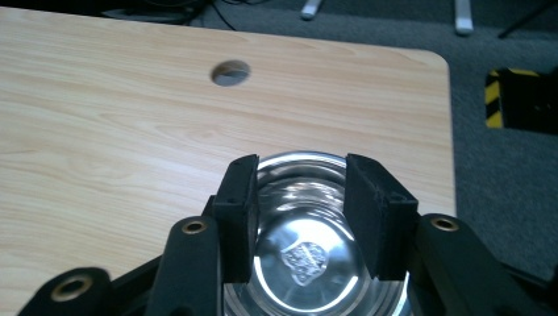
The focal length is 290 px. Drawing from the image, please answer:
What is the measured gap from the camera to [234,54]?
1.232 ft

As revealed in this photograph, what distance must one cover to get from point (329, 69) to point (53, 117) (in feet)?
1.081

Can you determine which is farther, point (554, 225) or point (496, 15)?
point (496, 15)

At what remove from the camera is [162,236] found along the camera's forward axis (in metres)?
0.240

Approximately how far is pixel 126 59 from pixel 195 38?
9.6cm

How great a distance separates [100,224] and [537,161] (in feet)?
4.350

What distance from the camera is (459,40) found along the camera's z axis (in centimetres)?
139.6

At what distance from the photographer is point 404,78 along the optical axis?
32.9 centimetres

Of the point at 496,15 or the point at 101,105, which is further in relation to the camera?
the point at 496,15

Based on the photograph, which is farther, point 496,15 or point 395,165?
point 496,15

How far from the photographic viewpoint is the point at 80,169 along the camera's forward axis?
0.285m

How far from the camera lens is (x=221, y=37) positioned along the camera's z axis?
39.9 centimetres

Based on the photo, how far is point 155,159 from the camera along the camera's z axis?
0.285m

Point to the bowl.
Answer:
(303, 242)

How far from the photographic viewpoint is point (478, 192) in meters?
0.963

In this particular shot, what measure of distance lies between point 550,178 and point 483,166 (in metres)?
0.210

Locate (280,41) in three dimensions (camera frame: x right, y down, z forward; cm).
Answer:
(0.3, -15.7, 38.6)

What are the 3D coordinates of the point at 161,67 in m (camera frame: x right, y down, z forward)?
(-0.152, -0.116, 0.369)
